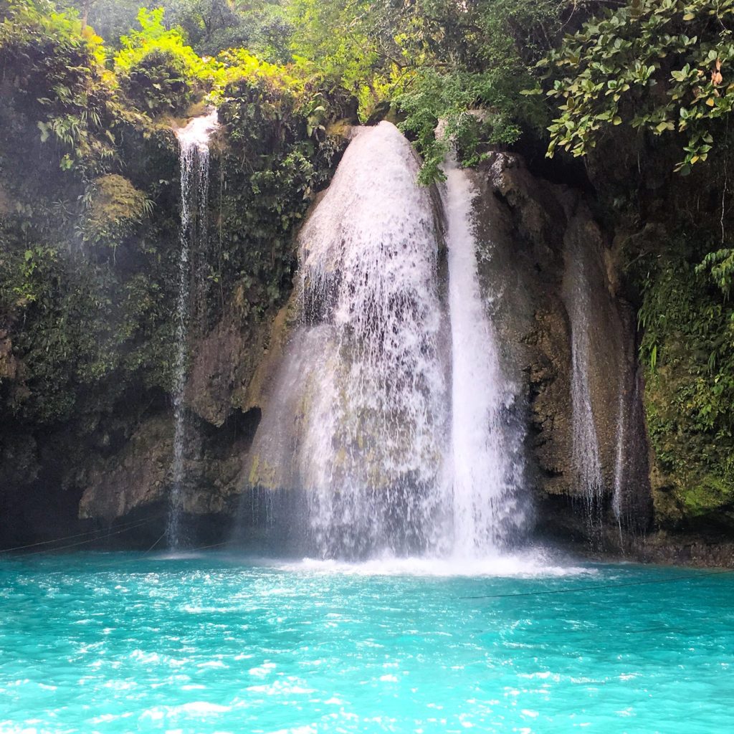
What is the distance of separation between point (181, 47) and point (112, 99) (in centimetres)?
211

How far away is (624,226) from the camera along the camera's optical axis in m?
12.1

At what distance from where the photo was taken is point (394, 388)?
36.8 ft

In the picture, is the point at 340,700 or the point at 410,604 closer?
the point at 340,700

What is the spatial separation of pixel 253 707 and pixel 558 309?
30.3ft

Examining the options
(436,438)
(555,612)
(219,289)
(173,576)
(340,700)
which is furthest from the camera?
(219,289)

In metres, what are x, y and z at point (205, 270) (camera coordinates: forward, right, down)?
(13.05, -3.06, -1.83)

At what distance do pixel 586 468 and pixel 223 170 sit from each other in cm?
847

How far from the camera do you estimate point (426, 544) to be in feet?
34.0

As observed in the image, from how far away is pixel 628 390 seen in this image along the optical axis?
11.3 m

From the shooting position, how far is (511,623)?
6.41 m

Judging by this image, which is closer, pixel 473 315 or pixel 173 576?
pixel 173 576

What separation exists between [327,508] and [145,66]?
29.9 ft

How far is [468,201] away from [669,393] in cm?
501

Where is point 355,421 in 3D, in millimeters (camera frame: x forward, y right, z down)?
(10953, -177, 871)

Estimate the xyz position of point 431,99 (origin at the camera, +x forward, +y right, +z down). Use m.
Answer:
(12.48, 1.17, -4.85)

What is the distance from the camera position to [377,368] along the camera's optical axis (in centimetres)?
1135

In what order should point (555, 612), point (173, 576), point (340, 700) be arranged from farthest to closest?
point (173, 576), point (555, 612), point (340, 700)

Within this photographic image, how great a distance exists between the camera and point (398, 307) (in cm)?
1178

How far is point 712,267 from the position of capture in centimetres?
1027

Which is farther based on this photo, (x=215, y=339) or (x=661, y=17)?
(x=215, y=339)

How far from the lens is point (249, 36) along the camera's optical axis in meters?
23.0

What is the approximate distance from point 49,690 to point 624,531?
29.0 ft
